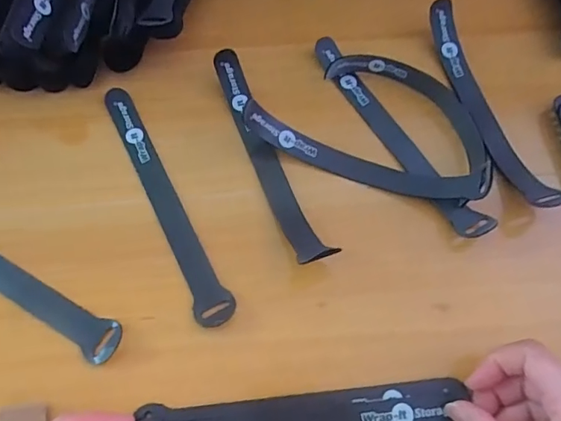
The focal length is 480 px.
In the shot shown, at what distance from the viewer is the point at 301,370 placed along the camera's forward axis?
11.72 inches

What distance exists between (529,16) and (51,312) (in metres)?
0.45

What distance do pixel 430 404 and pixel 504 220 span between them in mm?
159

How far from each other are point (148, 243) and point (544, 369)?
251 millimetres

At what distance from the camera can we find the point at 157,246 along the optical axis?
0.33m

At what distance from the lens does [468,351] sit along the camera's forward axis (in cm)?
30.9

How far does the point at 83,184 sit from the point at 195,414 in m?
0.20

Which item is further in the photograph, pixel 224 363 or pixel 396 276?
pixel 396 276

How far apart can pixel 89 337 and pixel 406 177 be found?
24.5cm

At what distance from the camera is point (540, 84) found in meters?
0.41

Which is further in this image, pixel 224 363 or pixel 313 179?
pixel 313 179

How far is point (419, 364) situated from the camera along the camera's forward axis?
0.30m

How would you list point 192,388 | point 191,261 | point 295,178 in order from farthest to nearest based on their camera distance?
point 295,178, point 191,261, point 192,388

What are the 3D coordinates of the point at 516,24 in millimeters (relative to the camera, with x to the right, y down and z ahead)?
(204, -161, 430)

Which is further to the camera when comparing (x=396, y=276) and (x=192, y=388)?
(x=396, y=276)

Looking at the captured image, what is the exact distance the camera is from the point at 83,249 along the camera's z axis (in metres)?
0.34

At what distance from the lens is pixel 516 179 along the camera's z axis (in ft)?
1.18

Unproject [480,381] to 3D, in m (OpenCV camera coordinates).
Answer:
(0.116, 0.100, 0.288)

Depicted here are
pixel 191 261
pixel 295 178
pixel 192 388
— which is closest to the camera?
pixel 192 388

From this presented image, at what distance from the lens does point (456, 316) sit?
32.2 centimetres

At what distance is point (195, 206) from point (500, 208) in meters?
0.23

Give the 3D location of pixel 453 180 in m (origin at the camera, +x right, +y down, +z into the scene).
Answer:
(0.122, -0.021, 0.348)

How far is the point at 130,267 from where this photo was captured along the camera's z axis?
1.073 ft
